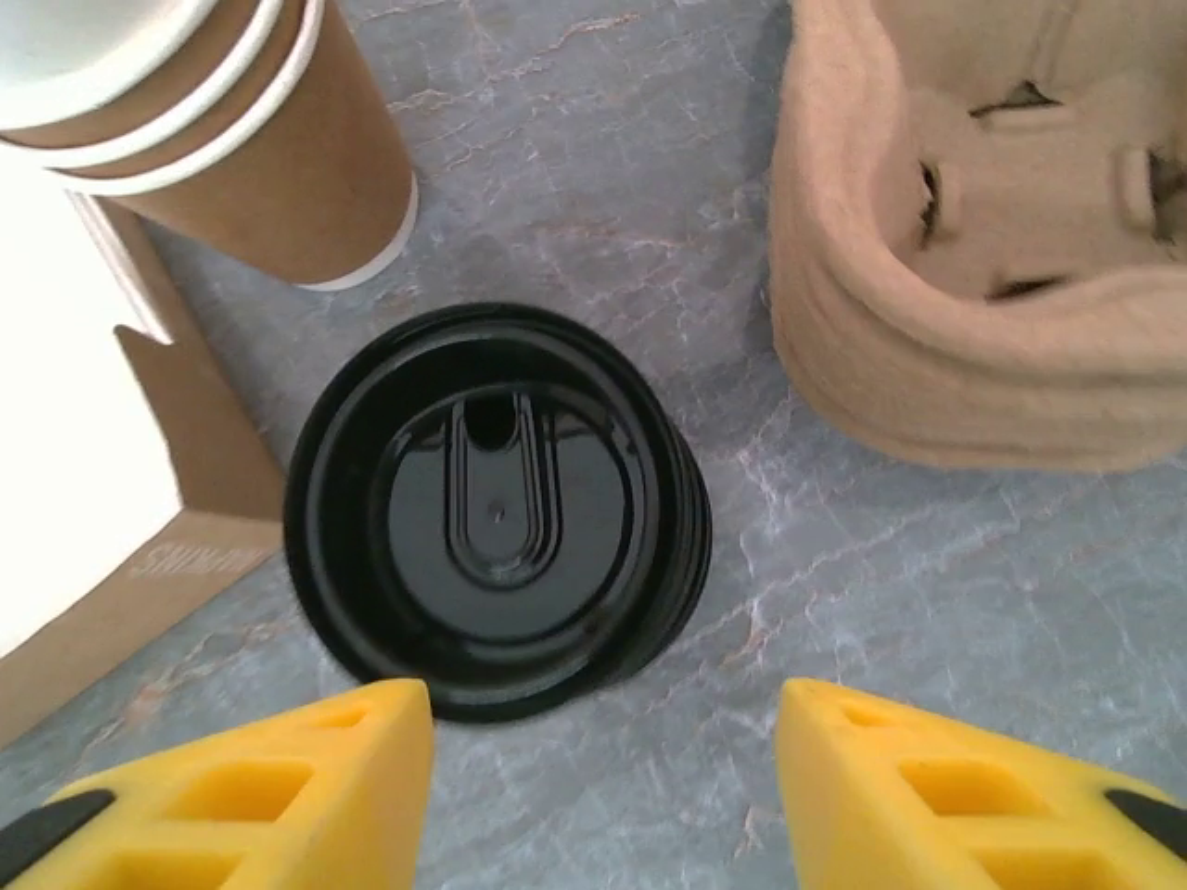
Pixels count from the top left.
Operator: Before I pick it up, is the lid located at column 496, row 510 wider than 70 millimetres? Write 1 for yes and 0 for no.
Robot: 1
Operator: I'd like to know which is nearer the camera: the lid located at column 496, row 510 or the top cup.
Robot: The top cup
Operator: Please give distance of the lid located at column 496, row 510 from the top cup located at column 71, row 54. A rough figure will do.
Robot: 118 millimetres
